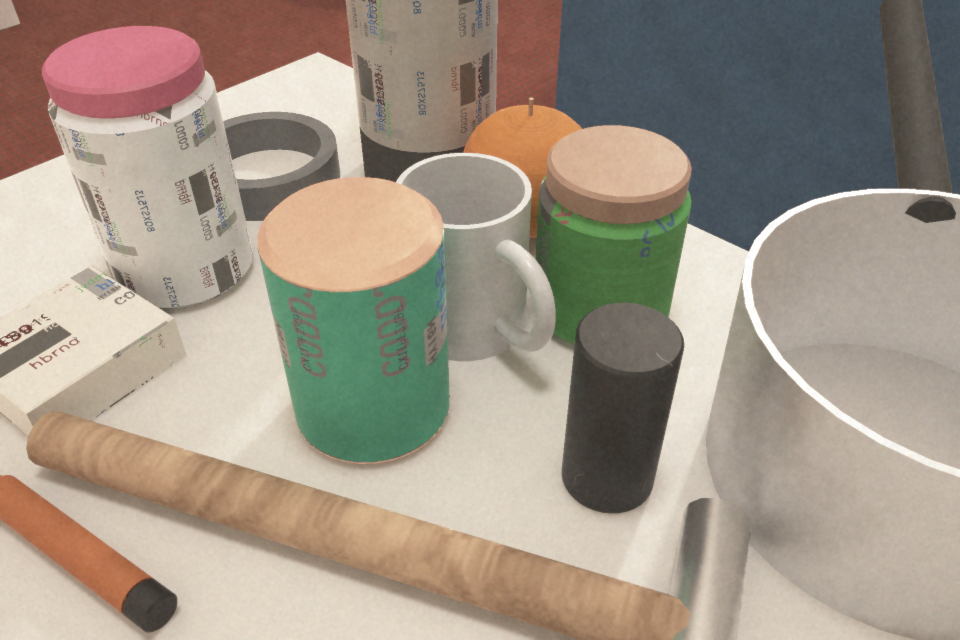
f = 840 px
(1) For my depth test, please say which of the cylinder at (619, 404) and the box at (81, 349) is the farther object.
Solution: The box is more distant.
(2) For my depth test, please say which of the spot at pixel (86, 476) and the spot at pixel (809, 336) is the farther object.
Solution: The spot at pixel (809, 336) is more distant.
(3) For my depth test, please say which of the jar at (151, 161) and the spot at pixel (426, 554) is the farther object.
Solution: The jar at (151, 161) is more distant.
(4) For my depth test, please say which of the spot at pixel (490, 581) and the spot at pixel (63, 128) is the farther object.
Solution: The spot at pixel (63, 128) is more distant.
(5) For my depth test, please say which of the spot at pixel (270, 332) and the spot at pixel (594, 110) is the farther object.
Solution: The spot at pixel (594, 110) is more distant.
